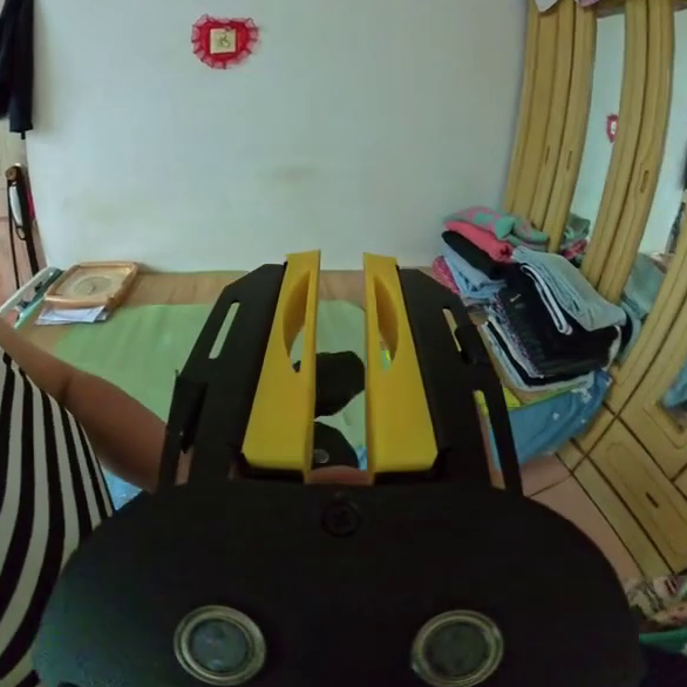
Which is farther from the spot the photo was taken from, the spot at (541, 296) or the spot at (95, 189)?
The spot at (95, 189)
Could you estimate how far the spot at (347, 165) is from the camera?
132.3 cm
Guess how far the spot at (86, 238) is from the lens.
132.2 cm
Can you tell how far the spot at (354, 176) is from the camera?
135.7 cm
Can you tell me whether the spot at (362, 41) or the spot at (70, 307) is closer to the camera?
The spot at (362, 41)
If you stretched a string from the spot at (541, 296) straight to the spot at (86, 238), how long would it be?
202.4 cm
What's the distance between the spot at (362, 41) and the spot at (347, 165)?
56.5 cm
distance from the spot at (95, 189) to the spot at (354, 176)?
126.4 cm
